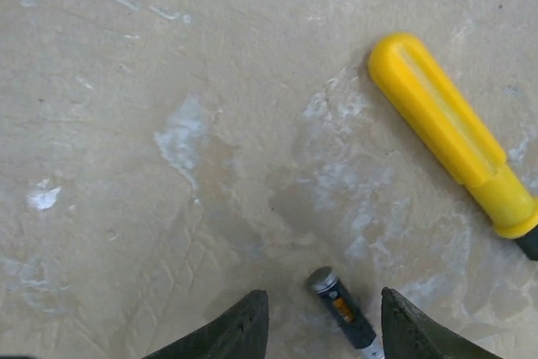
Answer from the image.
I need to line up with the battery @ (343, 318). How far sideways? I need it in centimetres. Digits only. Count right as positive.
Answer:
0.8
